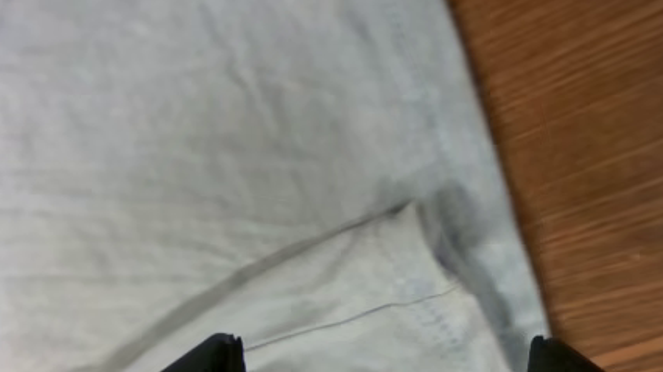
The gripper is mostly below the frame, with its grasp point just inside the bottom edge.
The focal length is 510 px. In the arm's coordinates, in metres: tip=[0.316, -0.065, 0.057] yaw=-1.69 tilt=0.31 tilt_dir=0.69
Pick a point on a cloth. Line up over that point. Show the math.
Cloth: pixel (184, 97)
Going straight down, the gripper lands at: (436, 238)
Gap right in the image ≈ -0.088 m
Gap up in the image ≈ 0.043 m
Image right, in the arm's axes = (cos(yaw), sin(yaw)) = (cos(-1.69), sin(-1.69)) = (-0.119, -0.993)
Image up, in the arm's axes = (-sin(yaw), cos(yaw)) = (0.993, -0.119)
Move = gap right × image right + gap up × image up = -0.088 × (-0.119, -0.993) + 0.043 × (0.993, -0.119) = (0.053, 0.082) m
New position = tip + move = (0.316, -0.065) + (0.053, 0.082) = (0.369, 0.017) m
Length of the move = √(0.053² + 0.082²) = 0.098 m
Already lined up (within 0.02 m)? 0.098 ≥ 0.02, so no
